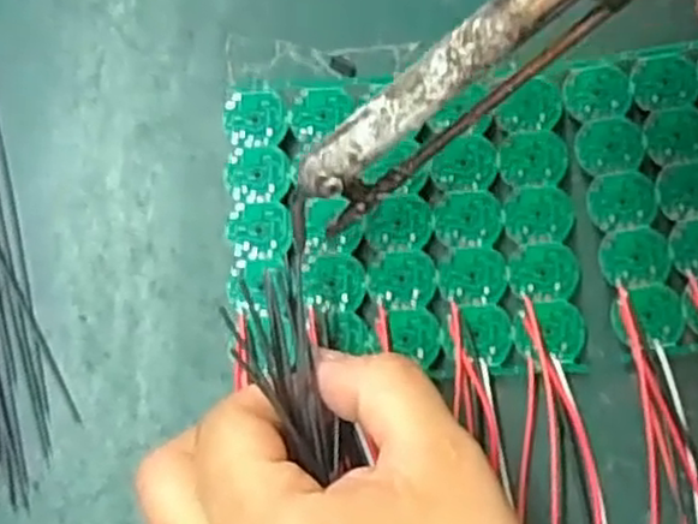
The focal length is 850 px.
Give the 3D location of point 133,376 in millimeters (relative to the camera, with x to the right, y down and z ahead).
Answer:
(-67, 36, 264)

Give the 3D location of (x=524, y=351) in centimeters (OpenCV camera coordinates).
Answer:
(5.3, 2.7, 25.7)

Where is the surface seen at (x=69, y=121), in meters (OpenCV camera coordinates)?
(-0.092, -0.046, 0.279)

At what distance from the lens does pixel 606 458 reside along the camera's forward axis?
0.845 ft

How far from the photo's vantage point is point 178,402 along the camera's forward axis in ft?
0.862

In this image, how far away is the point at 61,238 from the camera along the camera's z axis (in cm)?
27.1

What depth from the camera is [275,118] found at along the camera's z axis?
0.271 m

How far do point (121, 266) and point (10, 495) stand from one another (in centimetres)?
7.7

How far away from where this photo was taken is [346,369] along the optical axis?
8.90 inches

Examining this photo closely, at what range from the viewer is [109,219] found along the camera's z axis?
27.2cm

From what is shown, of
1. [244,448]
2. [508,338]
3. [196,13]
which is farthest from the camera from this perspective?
[196,13]

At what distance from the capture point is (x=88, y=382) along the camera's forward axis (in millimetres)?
264

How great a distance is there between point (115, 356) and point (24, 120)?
0.085m

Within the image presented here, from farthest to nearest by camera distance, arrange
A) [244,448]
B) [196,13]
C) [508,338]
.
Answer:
[196,13]
[508,338]
[244,448]

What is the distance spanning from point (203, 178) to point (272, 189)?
0.082 feet

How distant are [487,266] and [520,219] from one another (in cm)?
1.8

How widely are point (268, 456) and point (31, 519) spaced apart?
9.8cm

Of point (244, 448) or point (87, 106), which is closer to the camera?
point (244, 448)

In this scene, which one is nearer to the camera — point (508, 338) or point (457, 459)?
point (457, 459)

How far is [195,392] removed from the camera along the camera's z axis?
26.3cm

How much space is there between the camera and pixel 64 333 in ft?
0.874

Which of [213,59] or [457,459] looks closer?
[457,459]

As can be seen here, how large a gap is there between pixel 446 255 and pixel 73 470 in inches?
5.22
